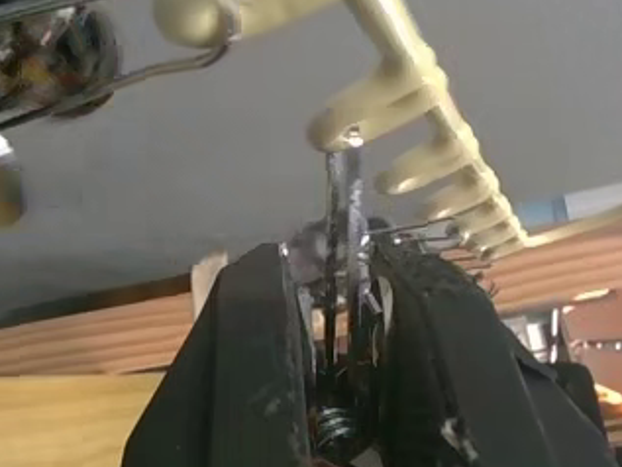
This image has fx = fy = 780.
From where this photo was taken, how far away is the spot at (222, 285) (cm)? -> 8.2 cm.
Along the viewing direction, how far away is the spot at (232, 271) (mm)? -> 85 mm.
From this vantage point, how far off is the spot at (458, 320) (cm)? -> 7.7 cm.
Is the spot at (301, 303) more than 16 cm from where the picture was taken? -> No.
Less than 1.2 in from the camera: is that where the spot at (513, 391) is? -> No.
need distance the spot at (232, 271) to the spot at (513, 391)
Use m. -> 0.032 m.
